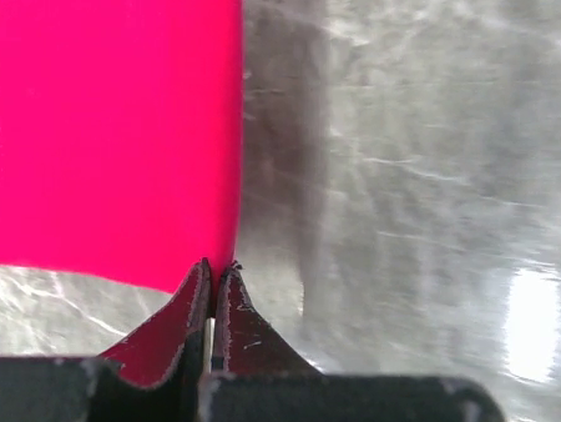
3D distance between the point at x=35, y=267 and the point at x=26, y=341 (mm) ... 43
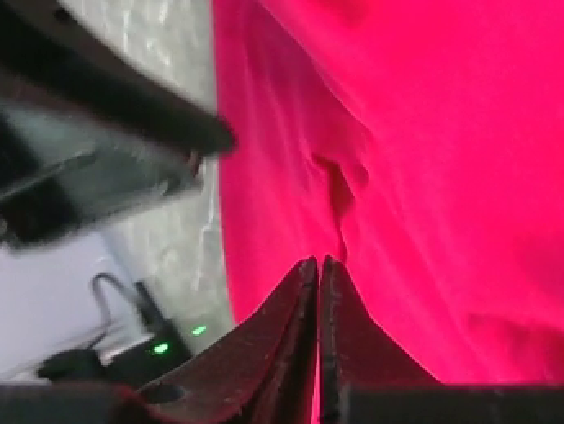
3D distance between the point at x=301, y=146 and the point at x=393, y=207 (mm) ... 58
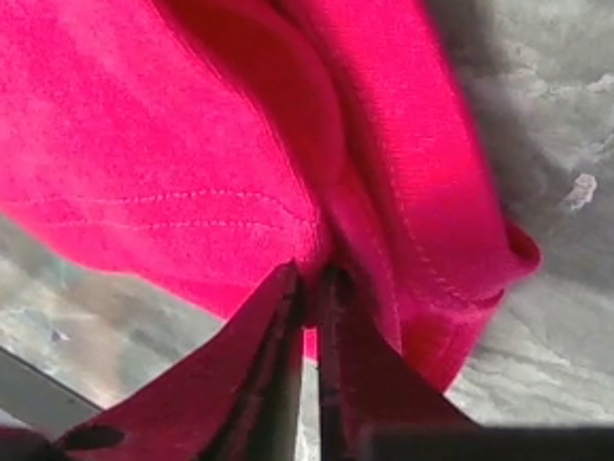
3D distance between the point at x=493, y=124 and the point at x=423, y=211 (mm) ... 18
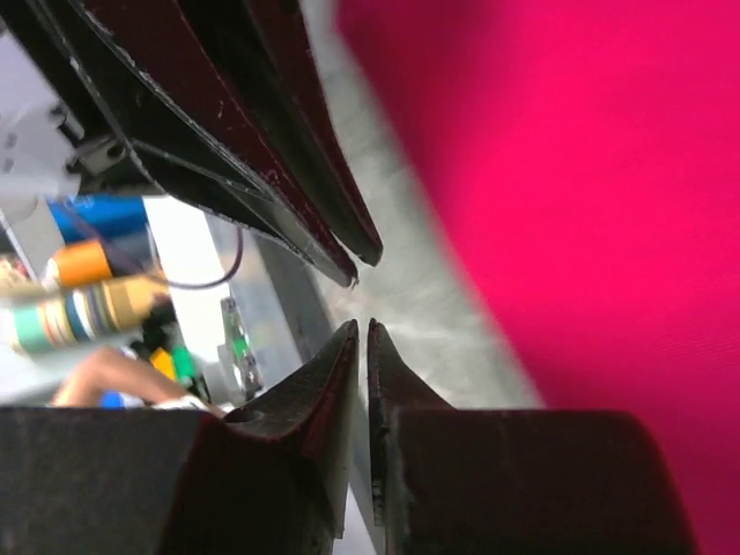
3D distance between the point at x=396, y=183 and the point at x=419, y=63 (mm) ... 52
